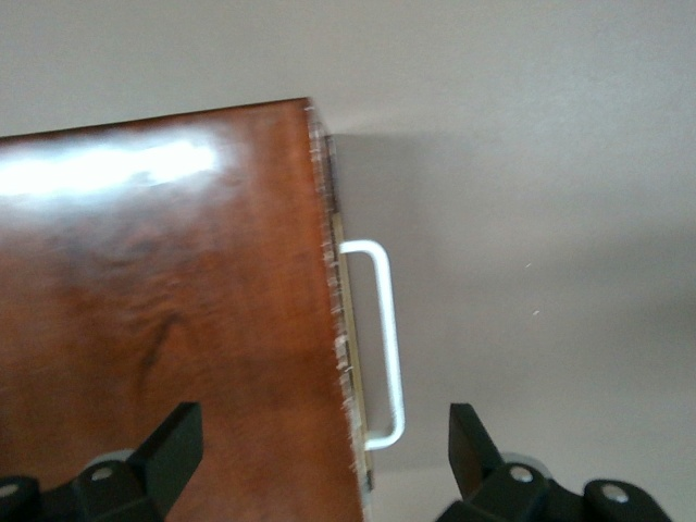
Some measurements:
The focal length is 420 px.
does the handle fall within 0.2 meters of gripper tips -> no
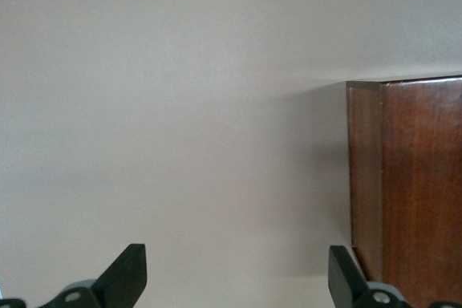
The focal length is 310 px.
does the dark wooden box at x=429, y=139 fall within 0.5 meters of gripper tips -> yes
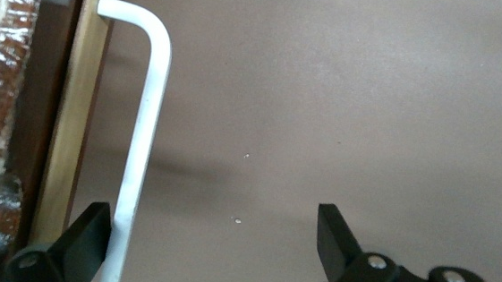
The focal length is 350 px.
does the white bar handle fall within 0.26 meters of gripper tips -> yes
